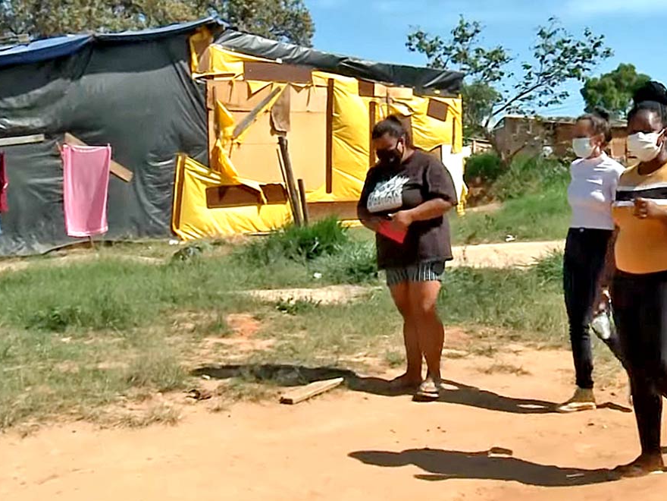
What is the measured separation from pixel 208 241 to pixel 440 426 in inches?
403

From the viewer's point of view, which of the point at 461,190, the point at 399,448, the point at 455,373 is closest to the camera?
the point at 399,448

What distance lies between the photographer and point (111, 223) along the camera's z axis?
1513cm

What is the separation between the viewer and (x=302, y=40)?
119ft

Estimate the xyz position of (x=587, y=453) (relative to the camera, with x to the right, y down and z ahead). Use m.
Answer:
(1.11, 0.88, 4.77)

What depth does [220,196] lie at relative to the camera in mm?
16284

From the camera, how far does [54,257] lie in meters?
14.1

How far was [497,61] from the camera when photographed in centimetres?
3587

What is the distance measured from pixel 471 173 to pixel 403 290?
20552 mm

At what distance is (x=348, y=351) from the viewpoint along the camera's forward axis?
7.10m

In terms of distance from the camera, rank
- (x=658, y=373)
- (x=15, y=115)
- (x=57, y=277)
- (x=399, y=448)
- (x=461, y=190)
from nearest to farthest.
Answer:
(x=658, y=373), (x=399, y=448), (x=57, y=277), (x=15, y=115), (x=461, y=190)

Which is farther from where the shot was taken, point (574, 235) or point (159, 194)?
point (159, 194)

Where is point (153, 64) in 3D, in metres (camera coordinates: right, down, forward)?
(-2.47, -2.56, 15.33)

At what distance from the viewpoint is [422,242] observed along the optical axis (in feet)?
18.7

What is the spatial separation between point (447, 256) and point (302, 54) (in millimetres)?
11922

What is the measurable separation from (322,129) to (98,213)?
4281 millimetres

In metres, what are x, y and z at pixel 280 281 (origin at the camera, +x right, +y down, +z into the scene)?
(-0.51, 0.29, 10.60)

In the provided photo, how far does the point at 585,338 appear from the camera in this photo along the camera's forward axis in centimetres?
551

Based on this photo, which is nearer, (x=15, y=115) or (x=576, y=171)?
(x=576, y=171)

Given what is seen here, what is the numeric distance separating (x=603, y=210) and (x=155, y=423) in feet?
7.77

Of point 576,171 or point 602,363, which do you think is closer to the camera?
point 576,171

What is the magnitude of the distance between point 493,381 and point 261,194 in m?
10.9

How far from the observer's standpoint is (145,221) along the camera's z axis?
50.7ft
